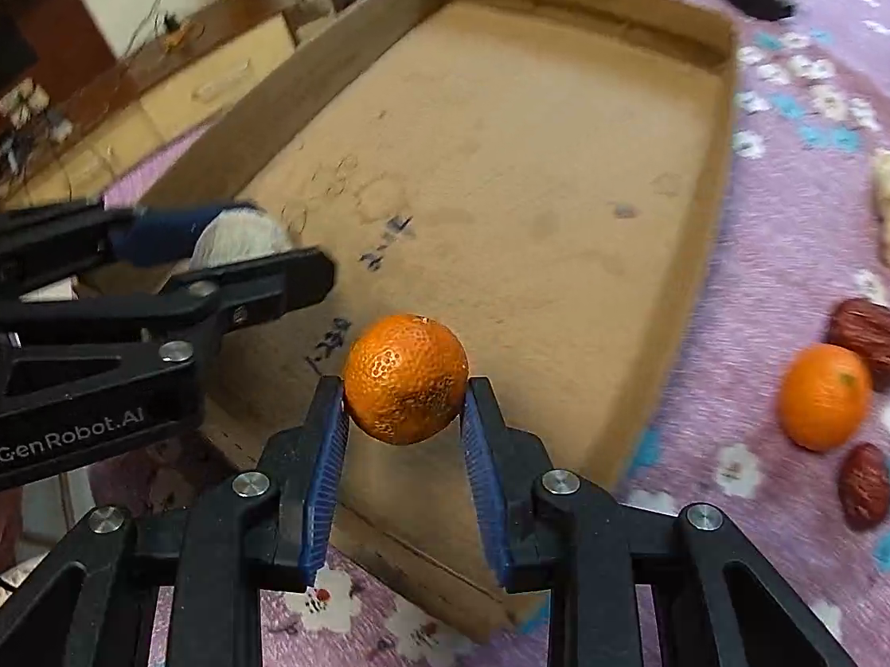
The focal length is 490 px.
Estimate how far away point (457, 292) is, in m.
0.179
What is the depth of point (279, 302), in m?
0.132
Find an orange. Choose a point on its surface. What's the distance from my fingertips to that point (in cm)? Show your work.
Where the fingertips would meet: at (404, 400), depth ≈ 12.9 cm
Orange: at (407, 368), depth ≈ 10.7 cm
Ahead = object depth − fingertip depth = 10.7 − 12.9 = -2.2 cm
Right of the fingertips ≈ 0.1 cm
Down from the fingertips ≈ -1.4 cm
Total distance = √(ahead² + right² + down²) = √((-2.2)² + 0.1² + (-1.4)²) = 2.6 cm
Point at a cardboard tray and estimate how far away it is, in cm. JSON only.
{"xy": [544, 124], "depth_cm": 22.2}
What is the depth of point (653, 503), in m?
0.125
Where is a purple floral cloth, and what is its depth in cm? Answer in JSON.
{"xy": [394, 656], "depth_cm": 11.2}
